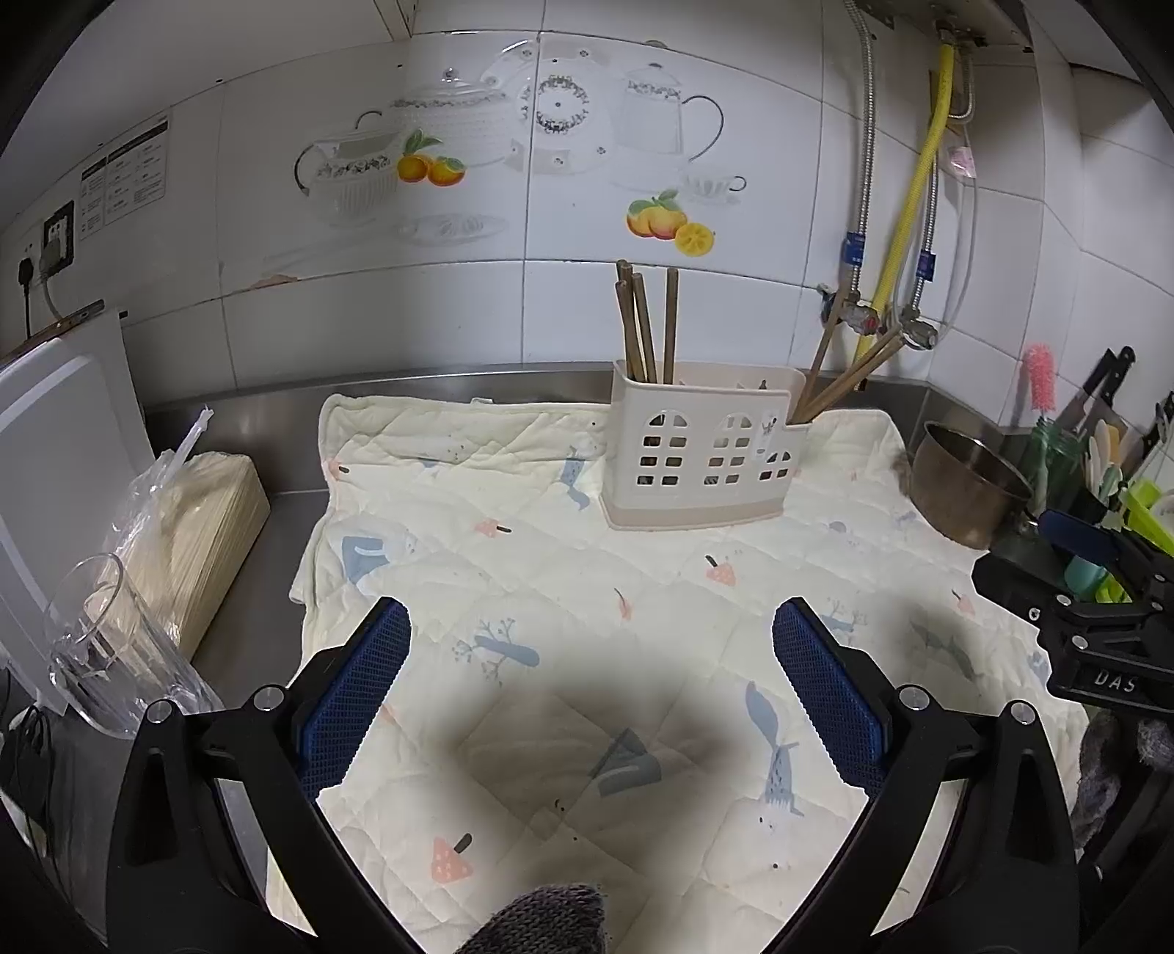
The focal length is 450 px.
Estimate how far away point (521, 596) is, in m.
0.334
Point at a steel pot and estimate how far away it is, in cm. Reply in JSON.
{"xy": [969, 484], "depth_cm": 37.8}
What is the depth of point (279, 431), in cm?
39.5
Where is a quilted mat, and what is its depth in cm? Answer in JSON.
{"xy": [514, 528], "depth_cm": 40.2}
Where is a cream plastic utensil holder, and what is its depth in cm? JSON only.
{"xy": [701, 462], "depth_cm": 38.7}
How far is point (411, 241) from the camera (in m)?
0.364
